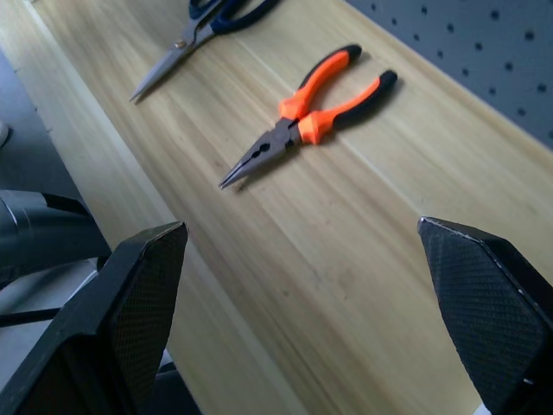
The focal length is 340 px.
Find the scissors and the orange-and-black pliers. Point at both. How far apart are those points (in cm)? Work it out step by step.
Scissors: pixel (212, 19), depth ~ 32.9 cm
Orange-and-black pliers: pixel (300, 125), depth ~ 26.0 cm
Difference across the image ~ 14.4 cm
Depth difference = 32.9 - 26.0 = 6.9 cm
Straight-line distance = sqrt(difference across the image**2 + depth difference**2) = sqrt(14.4**2 + 6.9**2) = 16.0 cm
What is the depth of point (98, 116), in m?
0.314
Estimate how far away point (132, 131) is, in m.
0.301
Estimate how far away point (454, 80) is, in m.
0.266
